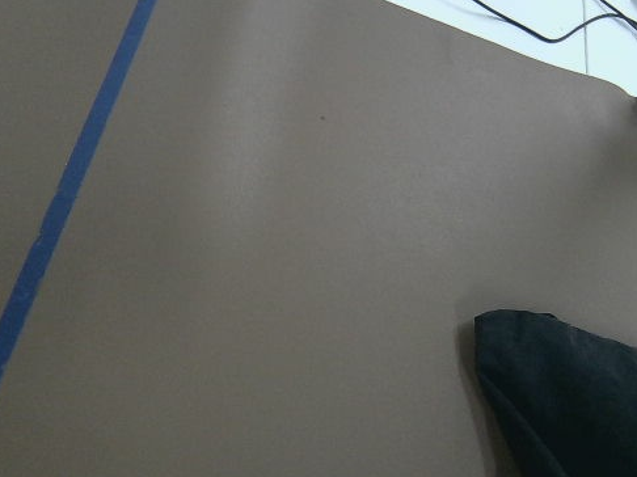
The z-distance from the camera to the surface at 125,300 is 30.1cm.
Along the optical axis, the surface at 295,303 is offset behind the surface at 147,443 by 4.7cm.
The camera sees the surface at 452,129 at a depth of 40.6cm.
